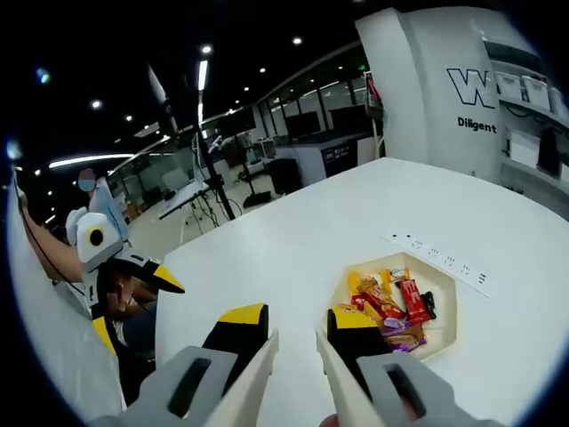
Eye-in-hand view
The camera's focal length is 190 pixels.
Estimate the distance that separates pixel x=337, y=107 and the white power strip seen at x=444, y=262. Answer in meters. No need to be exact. 4.28
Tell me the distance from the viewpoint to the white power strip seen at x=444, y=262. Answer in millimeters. 270
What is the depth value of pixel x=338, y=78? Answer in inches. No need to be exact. 122
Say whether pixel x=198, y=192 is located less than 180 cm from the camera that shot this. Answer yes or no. Yes
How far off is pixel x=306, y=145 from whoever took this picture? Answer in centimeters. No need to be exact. 223
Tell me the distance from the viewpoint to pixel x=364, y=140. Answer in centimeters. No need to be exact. 225
